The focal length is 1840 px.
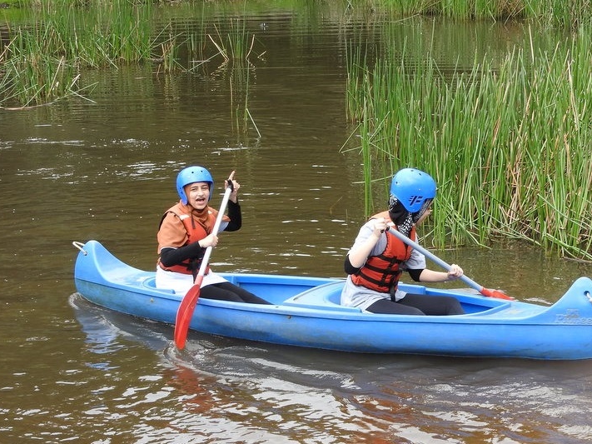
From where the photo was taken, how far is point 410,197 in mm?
10624

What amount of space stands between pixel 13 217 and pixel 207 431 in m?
7.94

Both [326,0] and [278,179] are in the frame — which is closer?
[278,179]

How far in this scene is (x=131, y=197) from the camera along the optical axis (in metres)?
18.1

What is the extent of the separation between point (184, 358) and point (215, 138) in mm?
11860

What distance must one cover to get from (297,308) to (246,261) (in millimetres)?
3394

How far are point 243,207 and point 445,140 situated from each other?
3.28m

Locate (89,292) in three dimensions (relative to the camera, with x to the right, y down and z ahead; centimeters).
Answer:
(-147, 50, 1309)

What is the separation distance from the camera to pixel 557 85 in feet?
45.6

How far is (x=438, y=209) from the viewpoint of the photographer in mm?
14527

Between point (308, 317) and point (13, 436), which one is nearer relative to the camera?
point (13, 436)

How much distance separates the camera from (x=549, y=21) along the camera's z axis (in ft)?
105

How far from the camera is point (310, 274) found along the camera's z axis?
1379 centimetres

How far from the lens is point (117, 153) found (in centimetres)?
2153

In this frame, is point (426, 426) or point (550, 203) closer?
point (426, 426)

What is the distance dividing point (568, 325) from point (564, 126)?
3.79m

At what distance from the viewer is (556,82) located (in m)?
14.0

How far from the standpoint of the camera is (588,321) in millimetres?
10194

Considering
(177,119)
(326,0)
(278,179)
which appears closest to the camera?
(278,179)

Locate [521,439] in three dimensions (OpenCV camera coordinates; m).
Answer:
(1.08, 1.04, 8.78)

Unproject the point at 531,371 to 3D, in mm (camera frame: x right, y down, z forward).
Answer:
(1331, 842, 10373)

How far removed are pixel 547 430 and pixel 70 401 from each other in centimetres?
263

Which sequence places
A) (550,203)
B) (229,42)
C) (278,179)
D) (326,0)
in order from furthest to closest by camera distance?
1. (326,0)
2. (229,42)
3. (278,179)
4. (550,203)
